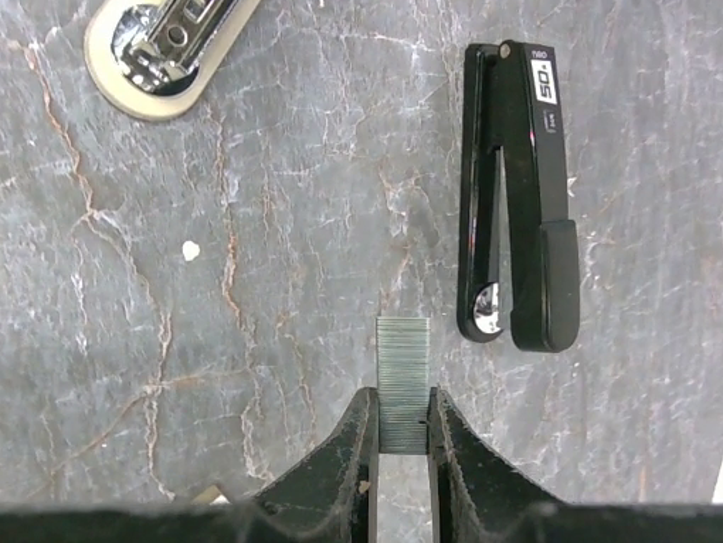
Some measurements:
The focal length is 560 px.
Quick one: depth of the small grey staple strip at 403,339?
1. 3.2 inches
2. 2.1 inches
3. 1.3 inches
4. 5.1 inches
4
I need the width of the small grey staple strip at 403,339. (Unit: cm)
1.2 centimetres
